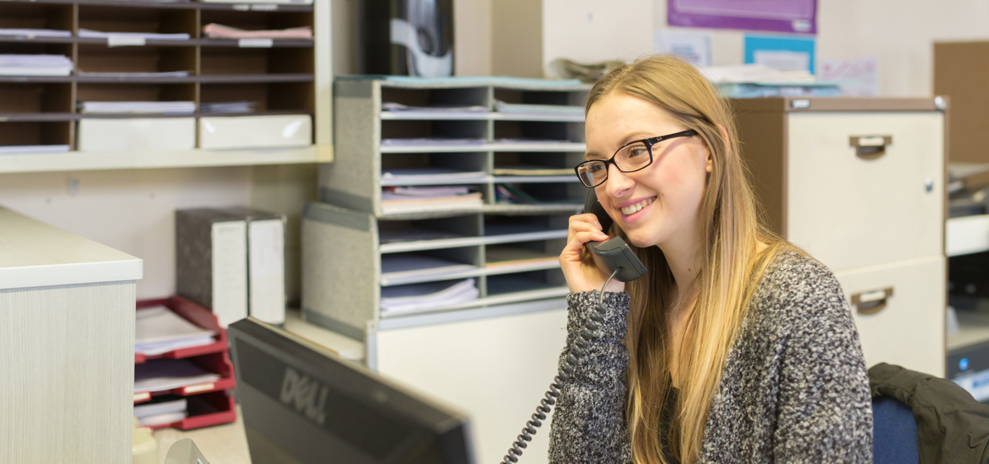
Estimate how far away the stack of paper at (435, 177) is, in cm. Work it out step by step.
Opposite edges: (381, 177), (487, 174)
Real size ≈ 20.8 cm
Apparent size = √((487 − 381)² + (177 − 174)²) = 106 px
Focal length ≈ 800 px
Distance from the camera = focal length × real size ÷ apparent size = 800 × 20.8 ÷ 106 = 157.0 cm
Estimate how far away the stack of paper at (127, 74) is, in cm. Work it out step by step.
Opposite edges: (77, 73), (190, 73)
Real size ≈ 20.3 cm
Apparent size = 190 − 77 = 113 px
Distance from the camera = focal length × real size ÷ apparent size = 800 × 20.3 ÷ 113 = 143.7 cm
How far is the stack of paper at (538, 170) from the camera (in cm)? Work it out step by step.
Opposite edges: (492, 170), (574, 170)
Real size ≈ 16.7 cm
Apparent size = 574 − 492 = 82 px
Distance from the camera = focal length × real size ÷ apparent size = 800 × 16.7 ÷ 82 = 162.9 cm
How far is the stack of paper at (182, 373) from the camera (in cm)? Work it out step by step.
Opposite edges: (134, 382), (219, 374)
Real size ≈ 15.2 cm
Apparent size = √((219 − 134)² + (382 − 374)²) = 85 px
Distance from the camera = focal length × real size ÷ apparent size = 800 × 15.2 ÷ 85 = 143.1 cm
